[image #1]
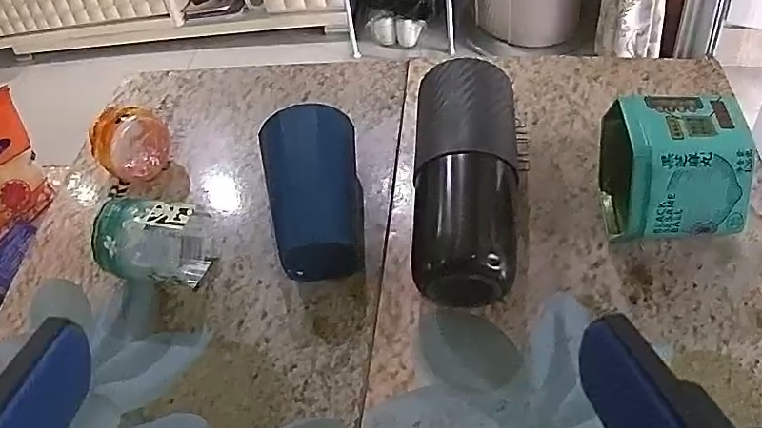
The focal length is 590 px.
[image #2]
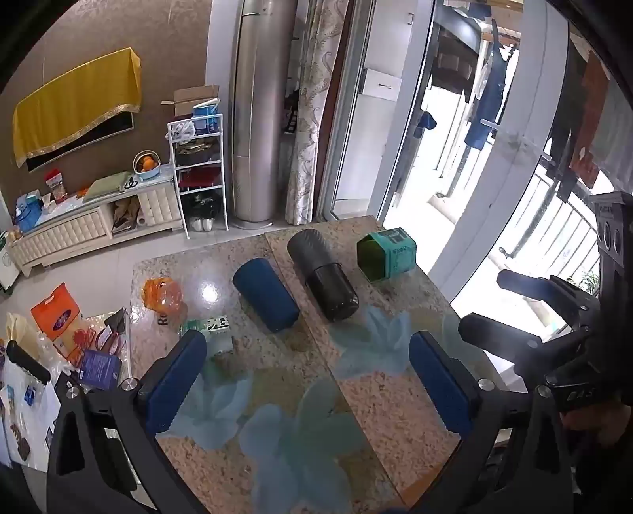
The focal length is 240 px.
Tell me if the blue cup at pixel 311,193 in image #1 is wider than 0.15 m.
No
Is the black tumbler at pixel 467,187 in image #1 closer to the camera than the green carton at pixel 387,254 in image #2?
Yes
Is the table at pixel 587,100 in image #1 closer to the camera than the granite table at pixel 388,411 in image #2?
No
